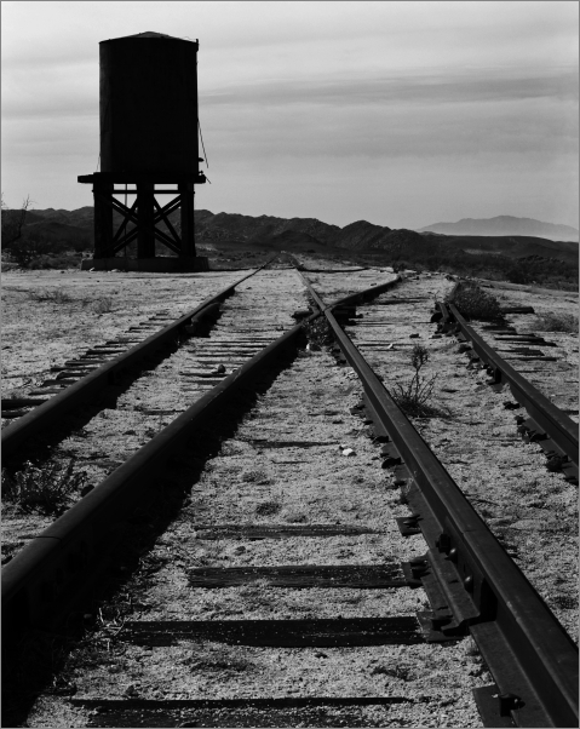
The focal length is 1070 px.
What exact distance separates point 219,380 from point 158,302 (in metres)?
9.39

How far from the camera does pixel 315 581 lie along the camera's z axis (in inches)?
156

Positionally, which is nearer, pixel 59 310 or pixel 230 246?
pixel 59 310

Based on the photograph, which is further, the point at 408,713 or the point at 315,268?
the point at 315,268

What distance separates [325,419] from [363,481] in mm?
1647

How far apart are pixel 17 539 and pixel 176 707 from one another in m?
1.65

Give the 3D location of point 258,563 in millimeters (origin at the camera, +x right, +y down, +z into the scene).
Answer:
(-123, 777, 4164)

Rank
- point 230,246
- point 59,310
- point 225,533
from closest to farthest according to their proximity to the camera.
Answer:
point 225,533 → point 59,310 → point 230,246

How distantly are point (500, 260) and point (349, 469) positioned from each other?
60.1 meters

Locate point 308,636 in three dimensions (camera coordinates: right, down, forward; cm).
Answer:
(6, 89, 349)

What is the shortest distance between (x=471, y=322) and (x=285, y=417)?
708 centimetres

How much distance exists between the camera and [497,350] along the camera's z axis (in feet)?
35.1

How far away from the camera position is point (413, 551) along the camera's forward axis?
4.26 metres

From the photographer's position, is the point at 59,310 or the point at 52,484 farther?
the point at 59,310

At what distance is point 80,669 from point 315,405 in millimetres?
4469

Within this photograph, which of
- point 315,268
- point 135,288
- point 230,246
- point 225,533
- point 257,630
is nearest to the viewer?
point 257,630

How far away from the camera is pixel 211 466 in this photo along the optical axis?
18.8 ft

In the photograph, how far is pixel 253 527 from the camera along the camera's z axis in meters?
4.62

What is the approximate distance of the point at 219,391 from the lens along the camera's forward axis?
7.25 metres

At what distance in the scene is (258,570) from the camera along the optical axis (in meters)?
4.07

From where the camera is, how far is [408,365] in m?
9.73

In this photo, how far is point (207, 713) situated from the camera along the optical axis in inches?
117

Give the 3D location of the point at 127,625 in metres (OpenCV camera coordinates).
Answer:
(-0.54, 0.87, 3.55)
